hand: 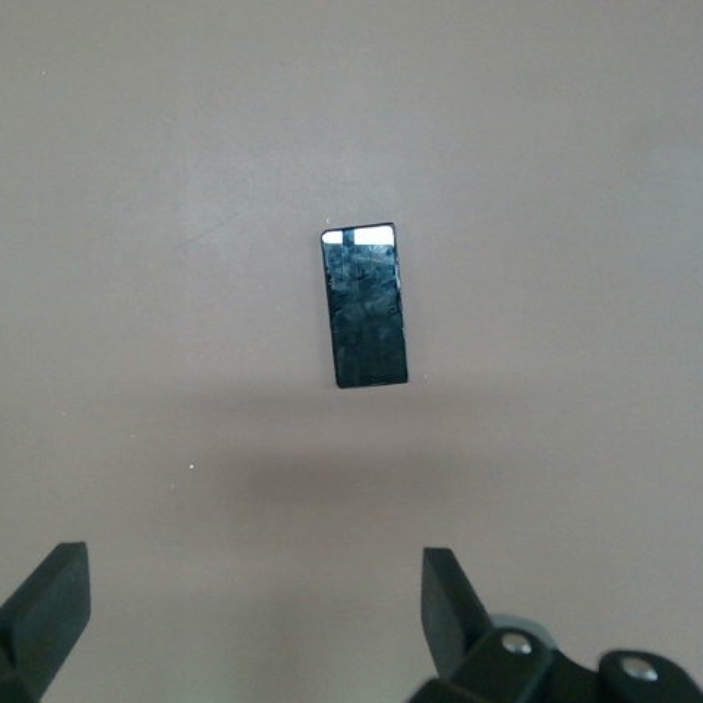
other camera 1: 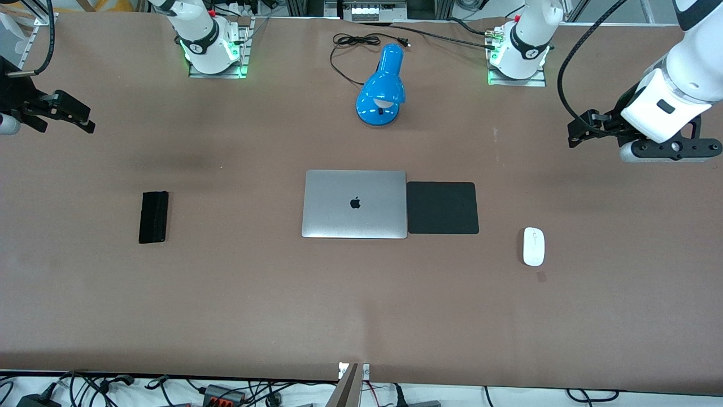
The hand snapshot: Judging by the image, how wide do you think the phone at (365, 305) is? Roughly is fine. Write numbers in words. Seven centimetres
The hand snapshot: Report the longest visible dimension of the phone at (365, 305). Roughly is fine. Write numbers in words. Sixteen centimetres
